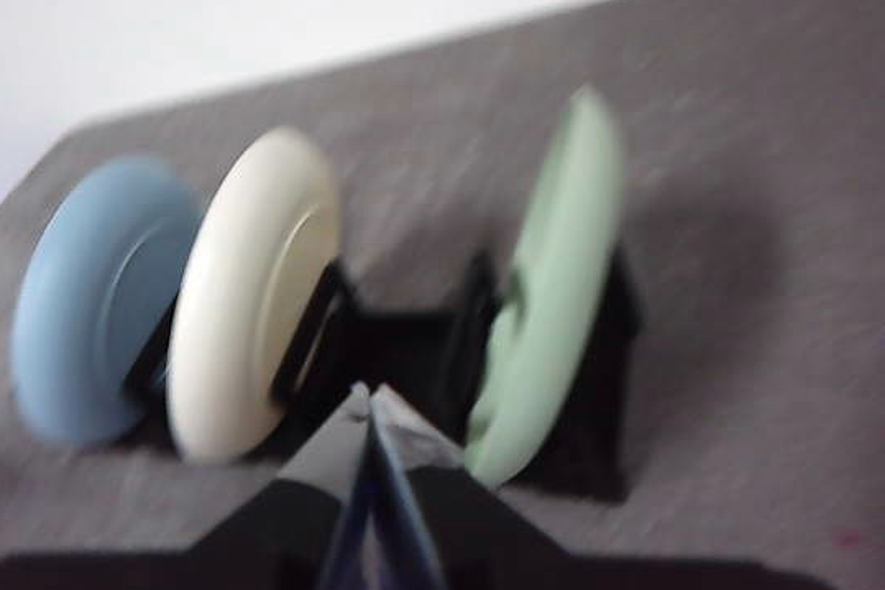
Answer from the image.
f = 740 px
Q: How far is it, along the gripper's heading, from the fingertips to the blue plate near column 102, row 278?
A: About 288 mm.
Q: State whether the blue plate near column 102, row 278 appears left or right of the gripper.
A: Left.
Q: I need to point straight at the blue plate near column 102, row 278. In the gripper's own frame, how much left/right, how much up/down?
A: 158 mm left, 91 mm down.
